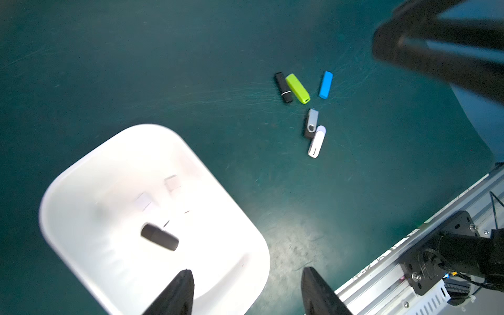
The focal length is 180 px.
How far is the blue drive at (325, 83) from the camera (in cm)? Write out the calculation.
Actual span: about 5.8 cm
Edge pixels: (322, 98), (329, 71)
Span in the image = sqrt((329 - 322)^2 + (98 - 71)^2) = 28 px
Distance from the camera = focal length * actual span / span in the image = 180 * 5.8 / 28 = 37.3 cm
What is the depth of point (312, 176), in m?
0.316
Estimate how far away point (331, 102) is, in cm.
34.6
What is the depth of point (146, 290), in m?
0.224
